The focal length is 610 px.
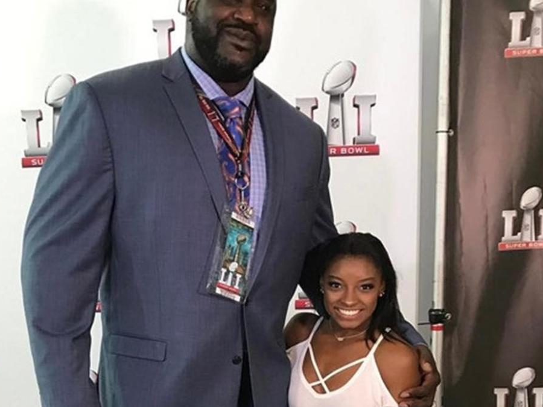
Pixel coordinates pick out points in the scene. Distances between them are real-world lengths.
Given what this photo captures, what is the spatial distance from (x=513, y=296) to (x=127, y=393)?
50.8 inches

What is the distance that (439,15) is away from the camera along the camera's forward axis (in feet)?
5.84

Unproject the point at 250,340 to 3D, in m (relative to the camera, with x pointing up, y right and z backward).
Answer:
(-0.25, -0.04, -1.10)

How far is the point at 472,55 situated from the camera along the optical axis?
5.77 feet

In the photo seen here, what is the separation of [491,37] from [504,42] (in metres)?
0.04

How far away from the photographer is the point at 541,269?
1887 mm

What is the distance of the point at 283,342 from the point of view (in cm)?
125

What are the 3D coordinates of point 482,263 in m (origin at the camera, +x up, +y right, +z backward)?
(-0.18, 0.64, -1.85)

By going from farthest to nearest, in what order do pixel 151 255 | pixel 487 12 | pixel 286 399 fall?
pixel 487 12
pixel 286 399
pixel 151 255

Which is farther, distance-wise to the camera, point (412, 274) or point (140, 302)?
point (412, 274)

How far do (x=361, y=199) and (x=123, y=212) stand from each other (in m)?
0.97

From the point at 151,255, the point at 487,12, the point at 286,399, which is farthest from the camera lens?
the point at 487,12

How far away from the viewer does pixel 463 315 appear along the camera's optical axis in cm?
187

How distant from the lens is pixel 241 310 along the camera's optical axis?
1086 millimetres

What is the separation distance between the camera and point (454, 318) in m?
1.87

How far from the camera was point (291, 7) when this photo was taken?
1732mm

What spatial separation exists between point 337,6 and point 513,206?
79 cm

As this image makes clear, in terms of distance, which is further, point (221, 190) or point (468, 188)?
point (468, 188)

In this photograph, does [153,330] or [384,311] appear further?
[384,311]

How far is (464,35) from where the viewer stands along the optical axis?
1.74 meters

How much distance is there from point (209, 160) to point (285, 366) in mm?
475

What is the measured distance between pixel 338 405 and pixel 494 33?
115cm

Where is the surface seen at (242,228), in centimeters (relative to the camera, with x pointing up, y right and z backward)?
(-4, -5, -107)
